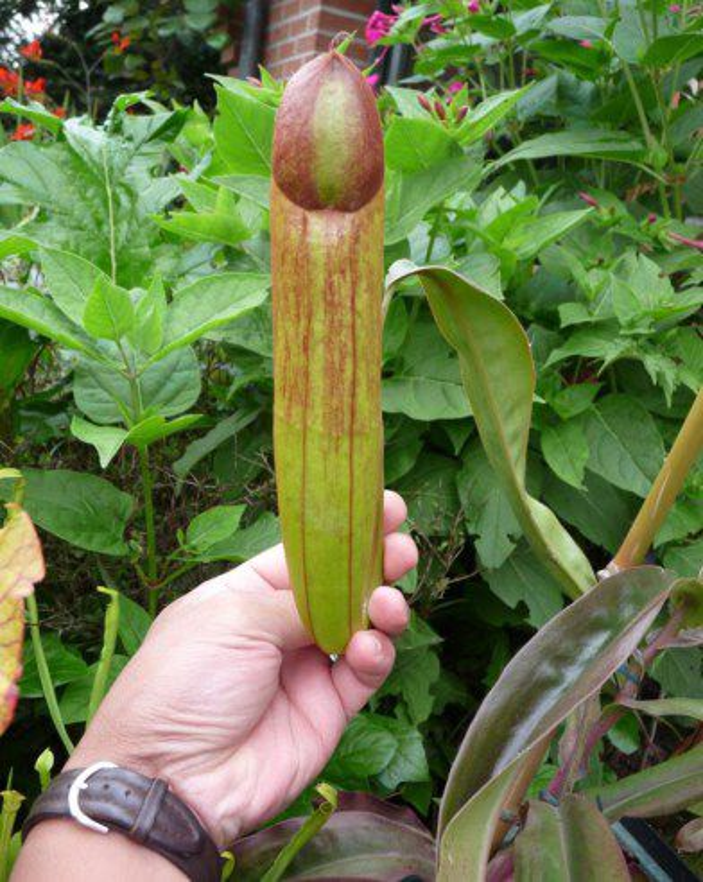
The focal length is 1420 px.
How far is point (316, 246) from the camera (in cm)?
44.9
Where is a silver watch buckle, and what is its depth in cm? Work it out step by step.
Location: (78, 795)
Opposite edges: (83, 825), (94, 762)
Apparent span = √((94 − 83)² + (825 − 762)²) = 64 px
Actual span ≈ 2.5 cm
Depth = focal length × actual span ÷ apparent span = 1420 × 2.5 ÷ 64 = 55.5 cm
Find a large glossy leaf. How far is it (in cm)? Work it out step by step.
Location: (501, 406)
Opposite edges: (447, 269), (576, 596)
Apparent span = √((576 − 447)² + (596 − 269)²) = 352 px
Actual span ≈ 13.1 cm
Depth = focal length × actual span ÷ apparent span = 1420 × 13.1 ÷ 352 = 52.8 cm
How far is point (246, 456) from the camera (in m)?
0.73
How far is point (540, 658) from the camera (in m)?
0.55
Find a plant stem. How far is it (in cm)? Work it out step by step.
Location: (149, 526)
Opposite edges: (144, 449), (155, 613)
Apparent span = √((155 − 144)² + (613 − 449)²) = 164 px
Actual span ≈ 7.6 cm
Depth = focal length × actual span ÷ apparent span = 1420 × 7.6 ÷ 164 = 65.8 cm
